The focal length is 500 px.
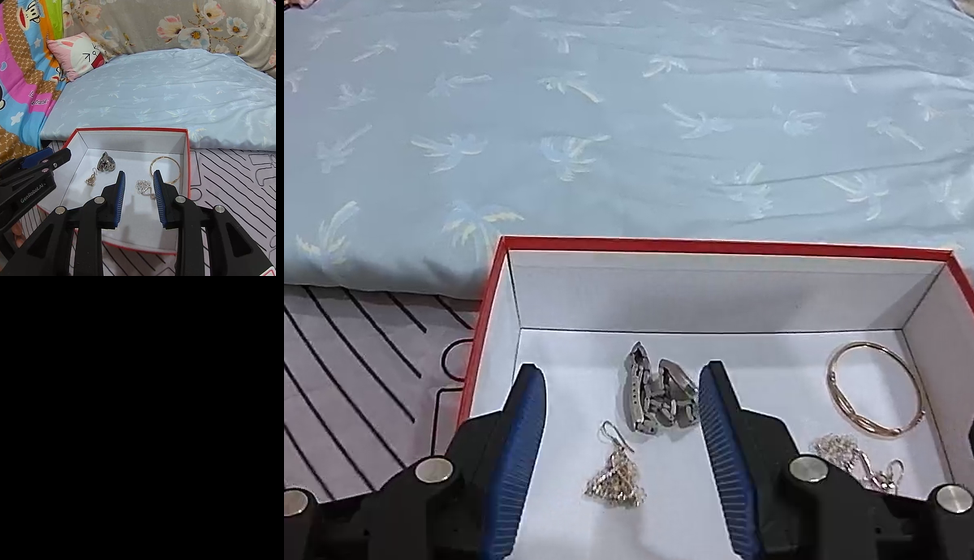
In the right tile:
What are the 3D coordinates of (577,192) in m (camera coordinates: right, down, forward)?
(-0.029, -0.049, 0.276)

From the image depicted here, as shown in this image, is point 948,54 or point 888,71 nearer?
point 888,71

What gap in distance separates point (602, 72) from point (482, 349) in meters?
0.275

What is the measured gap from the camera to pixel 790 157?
0.319 meters

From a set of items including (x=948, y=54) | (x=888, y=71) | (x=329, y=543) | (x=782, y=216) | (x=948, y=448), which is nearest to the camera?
(x=329, y=543)

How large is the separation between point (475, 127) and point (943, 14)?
90.6 centimetres

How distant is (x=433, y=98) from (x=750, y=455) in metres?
0.338

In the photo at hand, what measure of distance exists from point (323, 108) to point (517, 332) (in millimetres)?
248

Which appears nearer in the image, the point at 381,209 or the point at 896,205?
the point at 381,209

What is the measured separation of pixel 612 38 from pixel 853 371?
35.0 centimetres

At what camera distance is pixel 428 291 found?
0.246 metres

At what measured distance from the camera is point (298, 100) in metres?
0.325

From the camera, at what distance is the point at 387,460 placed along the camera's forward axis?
0.649 feet

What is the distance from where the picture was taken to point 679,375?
8.81 inches

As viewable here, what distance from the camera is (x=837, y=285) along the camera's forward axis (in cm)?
23.7

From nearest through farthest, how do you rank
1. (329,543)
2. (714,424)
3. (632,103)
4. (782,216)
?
(329,543)
(714,424)
(782,216)
(632,103)

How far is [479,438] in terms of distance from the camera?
0.300 feet

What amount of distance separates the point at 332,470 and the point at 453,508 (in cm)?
16.7

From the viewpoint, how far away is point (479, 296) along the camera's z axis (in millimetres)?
247

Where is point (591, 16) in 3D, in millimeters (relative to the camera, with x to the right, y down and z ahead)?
(-38, -272, 464)

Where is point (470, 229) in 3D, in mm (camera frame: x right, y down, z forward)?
(-82, -26, 248)

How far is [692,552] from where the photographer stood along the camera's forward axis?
7.32 inches
